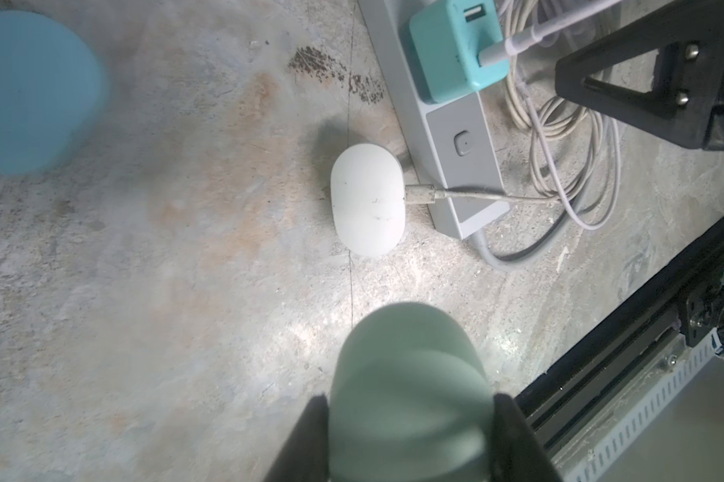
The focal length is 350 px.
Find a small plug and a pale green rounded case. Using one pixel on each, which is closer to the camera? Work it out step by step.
Small plug: pixel (421, 195), depth ~ 20.9 cm
Pale green rounded case: pixel (407, 354), depth ~ 8.2 cm
Compare the depths: 8.2 < 20.9
Answer: pale green rounded case
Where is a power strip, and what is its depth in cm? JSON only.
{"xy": [454, 170], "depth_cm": 21.3}
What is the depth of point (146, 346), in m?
0.18
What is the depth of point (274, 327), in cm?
20.7
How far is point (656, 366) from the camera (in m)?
0.38
